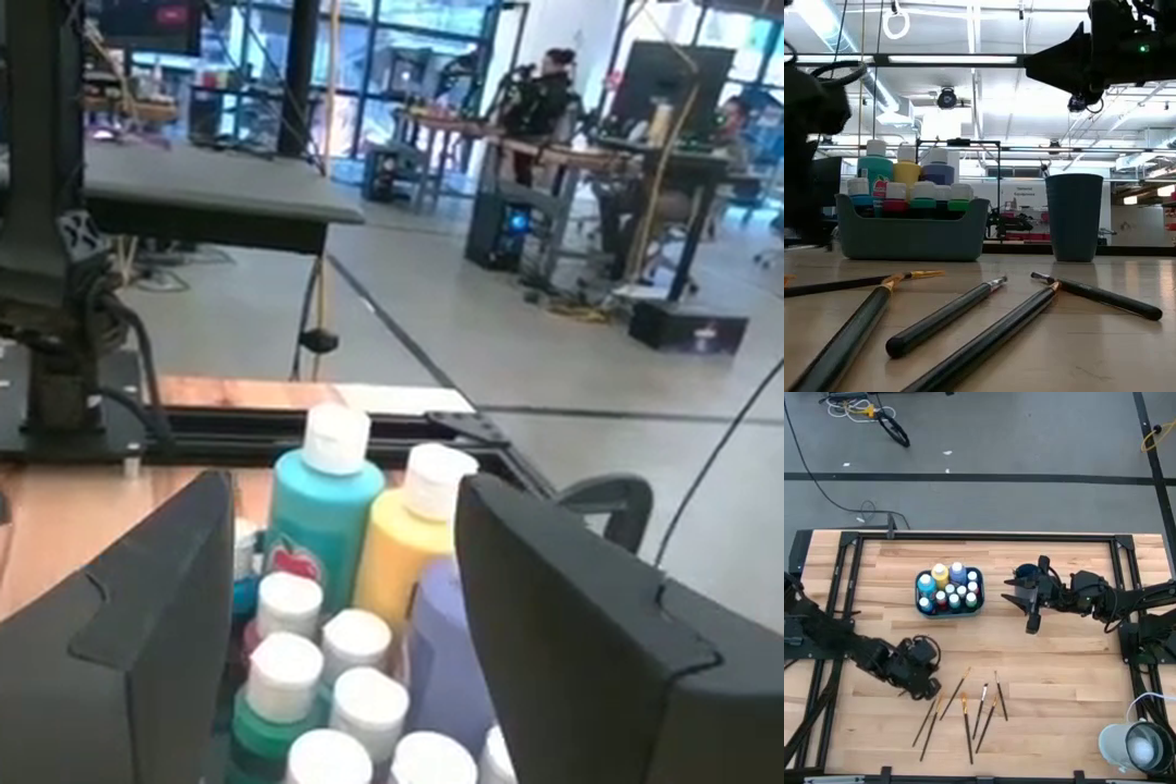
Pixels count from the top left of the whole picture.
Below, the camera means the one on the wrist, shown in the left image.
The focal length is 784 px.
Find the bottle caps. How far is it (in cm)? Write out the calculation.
Location: (341, 708)
Opposite edges: (333, 691), (402, 731)
Span in pixels = √((402 − 333)² + (731 − 691)²) = 80 px
Physical span ≈ 2.7 cm
Depth = focal length × physical span ÷ span in pixels = 784 × 2.7 ÷ 80 = 26.5 cm
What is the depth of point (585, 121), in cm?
442.9
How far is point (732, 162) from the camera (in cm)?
398.5
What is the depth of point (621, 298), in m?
4.356
